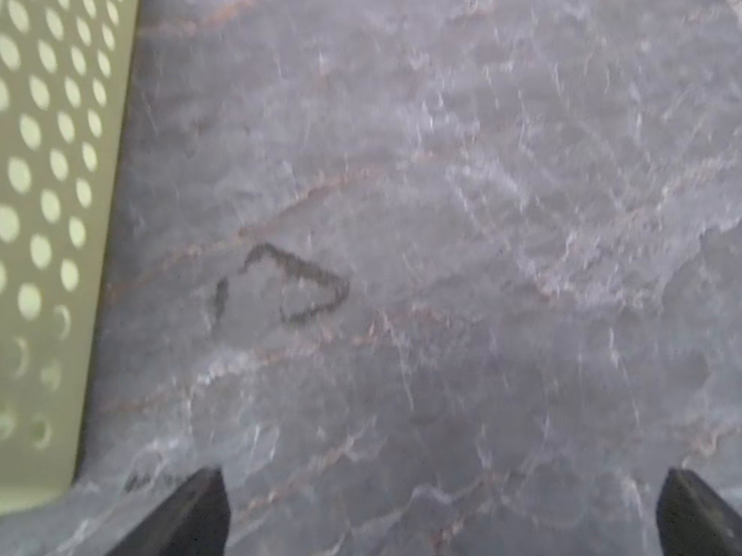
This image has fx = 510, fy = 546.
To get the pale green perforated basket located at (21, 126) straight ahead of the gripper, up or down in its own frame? up
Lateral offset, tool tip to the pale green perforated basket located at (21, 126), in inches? 4.6 in to the left
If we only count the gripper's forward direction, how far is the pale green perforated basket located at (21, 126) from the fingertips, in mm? 78 mm
